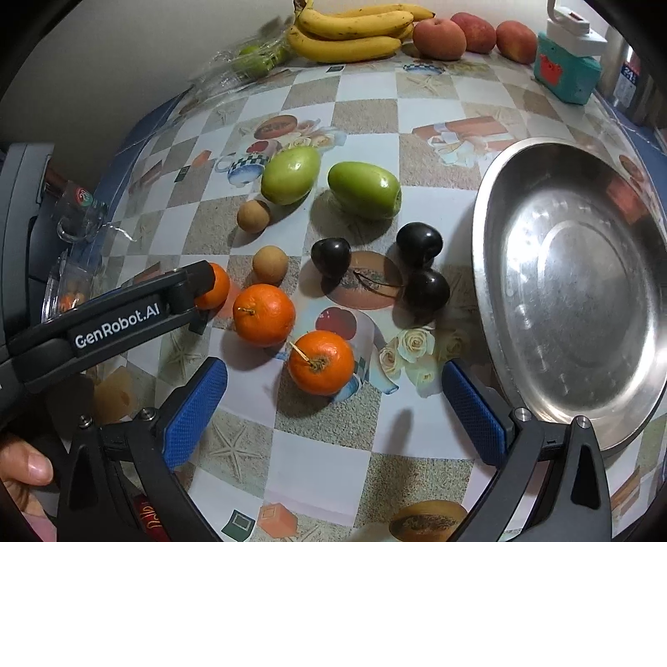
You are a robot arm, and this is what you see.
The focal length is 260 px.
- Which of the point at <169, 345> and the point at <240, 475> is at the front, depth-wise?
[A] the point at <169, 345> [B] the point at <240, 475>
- B
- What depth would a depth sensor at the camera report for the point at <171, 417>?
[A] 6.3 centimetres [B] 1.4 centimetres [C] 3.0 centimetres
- A
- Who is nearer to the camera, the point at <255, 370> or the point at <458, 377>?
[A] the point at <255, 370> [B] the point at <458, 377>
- B
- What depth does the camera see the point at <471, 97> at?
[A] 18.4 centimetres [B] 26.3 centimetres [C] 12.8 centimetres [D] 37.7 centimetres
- A
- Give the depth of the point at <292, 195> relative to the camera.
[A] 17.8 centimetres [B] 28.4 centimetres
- A
